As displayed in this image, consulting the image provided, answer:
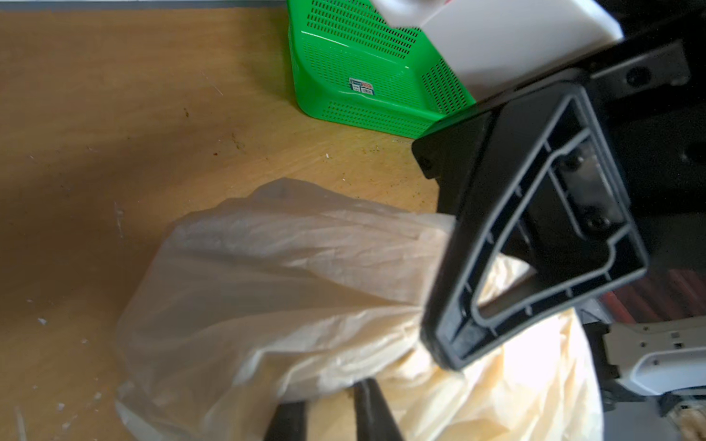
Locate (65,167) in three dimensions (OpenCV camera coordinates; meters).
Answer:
(-0.304, -0.053, 0.310)

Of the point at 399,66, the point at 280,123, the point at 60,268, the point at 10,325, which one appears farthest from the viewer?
the point at 399,66

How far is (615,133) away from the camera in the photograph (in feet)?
0.334

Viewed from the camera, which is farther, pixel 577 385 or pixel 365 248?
pixel 577 385

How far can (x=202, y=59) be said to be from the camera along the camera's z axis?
1.478 ft

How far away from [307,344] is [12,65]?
1.565ft

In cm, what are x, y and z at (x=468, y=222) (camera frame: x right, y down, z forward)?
(3.2, 0.0, 9.2)

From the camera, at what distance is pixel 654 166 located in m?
0.101

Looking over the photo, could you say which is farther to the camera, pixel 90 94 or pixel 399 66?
pixel 399 66

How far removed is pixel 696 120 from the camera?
93mm

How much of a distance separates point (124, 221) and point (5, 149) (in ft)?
0.421

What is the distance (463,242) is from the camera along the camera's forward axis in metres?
0.090

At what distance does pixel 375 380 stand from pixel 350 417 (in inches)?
0.40

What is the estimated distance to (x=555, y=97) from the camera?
9.5 cm

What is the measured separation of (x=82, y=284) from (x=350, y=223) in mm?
320

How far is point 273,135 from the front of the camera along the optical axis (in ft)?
1.524

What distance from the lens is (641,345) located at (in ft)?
1.339
